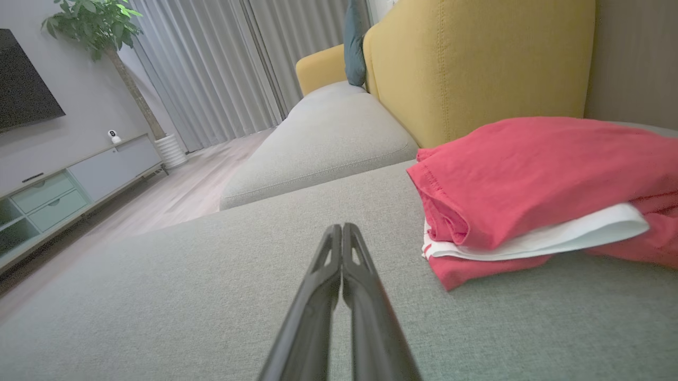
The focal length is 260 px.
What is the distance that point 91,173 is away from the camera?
80.90 inches

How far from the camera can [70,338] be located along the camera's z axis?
0.281 meters

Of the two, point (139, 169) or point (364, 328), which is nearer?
point (364, 328)

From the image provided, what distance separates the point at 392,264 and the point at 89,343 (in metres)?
0.329

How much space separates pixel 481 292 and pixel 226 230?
34.2 cm

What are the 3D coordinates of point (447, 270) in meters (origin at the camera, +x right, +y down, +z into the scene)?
(0.079, 0.043, 0.190)

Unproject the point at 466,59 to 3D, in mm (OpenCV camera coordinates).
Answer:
(230, -276, 464)

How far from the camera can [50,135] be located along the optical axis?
82.37 inches

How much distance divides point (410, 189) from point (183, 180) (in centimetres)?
269.6

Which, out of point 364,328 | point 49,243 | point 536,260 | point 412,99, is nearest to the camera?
point 364,328

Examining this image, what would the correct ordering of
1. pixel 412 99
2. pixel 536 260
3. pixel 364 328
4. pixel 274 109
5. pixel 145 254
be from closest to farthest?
pixel 364 328 < pixel 536 260 < pixel 145 254 < pixel 412 99 < pixel 274 109

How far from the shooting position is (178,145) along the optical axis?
3181 mm

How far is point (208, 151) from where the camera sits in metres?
3.487

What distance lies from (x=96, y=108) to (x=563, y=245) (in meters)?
3.689

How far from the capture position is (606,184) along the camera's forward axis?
164 millimetres

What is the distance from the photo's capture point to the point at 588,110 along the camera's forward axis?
20.04 inches

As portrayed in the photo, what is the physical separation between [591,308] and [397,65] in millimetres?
778

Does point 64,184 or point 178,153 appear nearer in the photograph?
point 64,184

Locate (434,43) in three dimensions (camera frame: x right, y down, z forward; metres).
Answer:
(0.175, -0.313, 0.478)

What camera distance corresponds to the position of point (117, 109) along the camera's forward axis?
2.788 metres

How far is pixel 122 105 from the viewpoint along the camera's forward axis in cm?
286.4

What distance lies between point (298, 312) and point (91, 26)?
3741mm

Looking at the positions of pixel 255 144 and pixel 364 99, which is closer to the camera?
pixel 364 99
